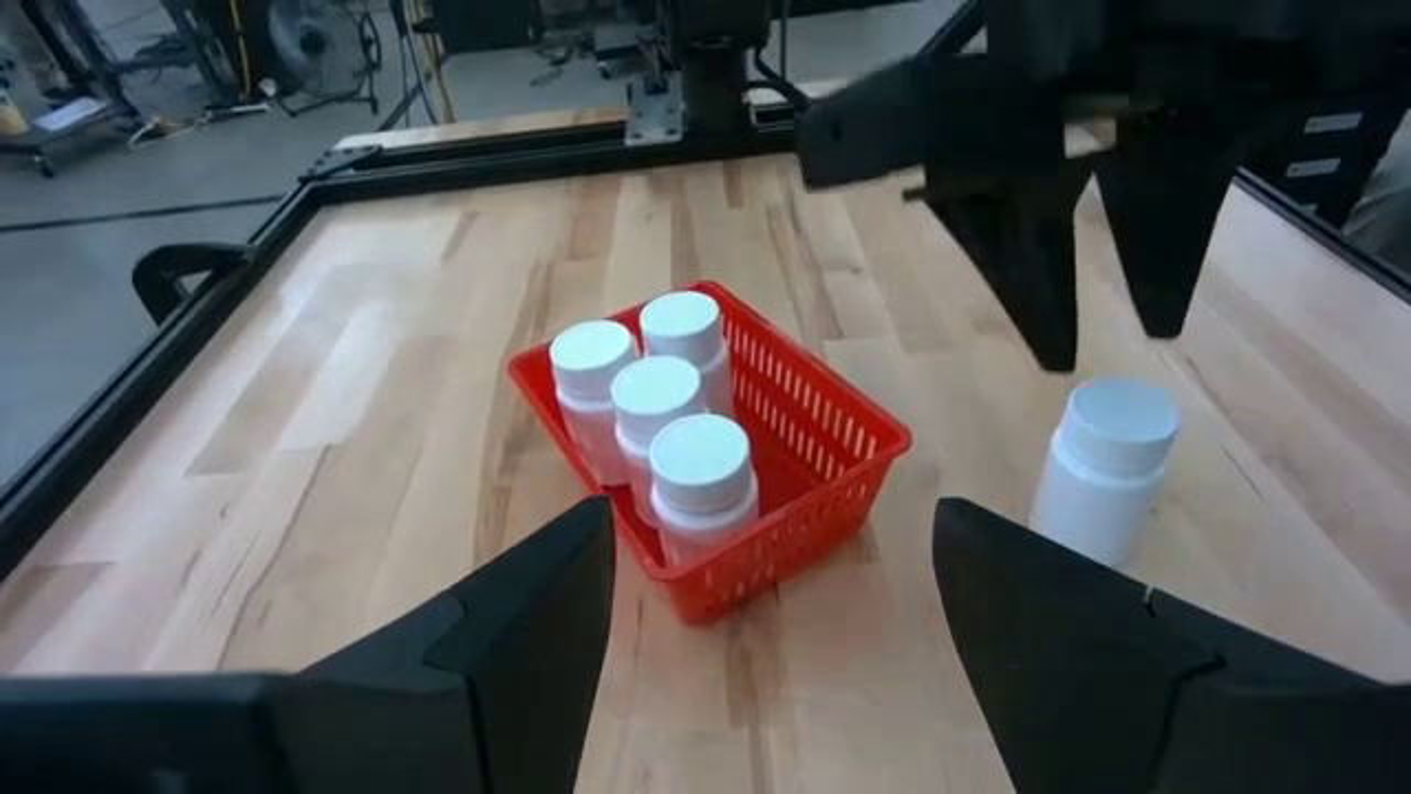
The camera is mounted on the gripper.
position of the carried bottle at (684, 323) wrt camera, x right, y down, z forward, units cm? -1.2, -3.5, 31.2
